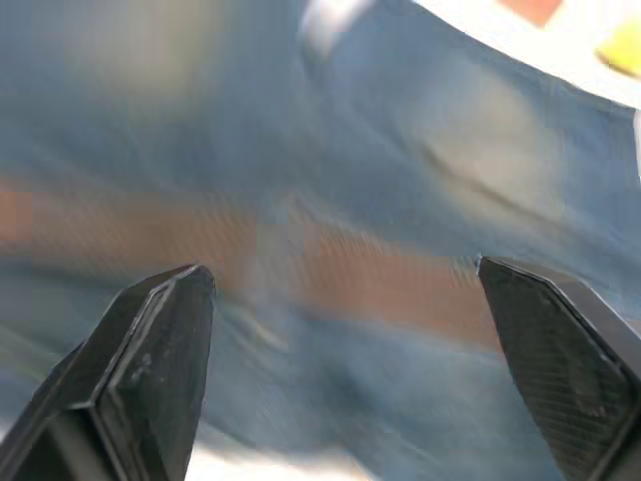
Looking at this photo, is the surface at (193,275) or the surface at (584,110) farther from where the picture was taken? Answer in JSON.
Answer:
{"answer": "surface at (584,110)"}
How far off is the surface at (209,289) from whoever took this picture (centimetres)? Answer in JSON.
Answer:
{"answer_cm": 10.2}
Between the surface at (584,110) and the surface at (561,426), what's the distance (centimetres)? Answer in JSON.
Answer:
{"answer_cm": 30.4}
At what distance from the camera does the surface at (581,313) appear (centimetres)? Answer in JSON.
Answer:
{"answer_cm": 6.5}
How far away from the viewer does the surface at (561,426) sit (centimetres)? Answer in JSON.
Answer:
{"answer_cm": 6.9}
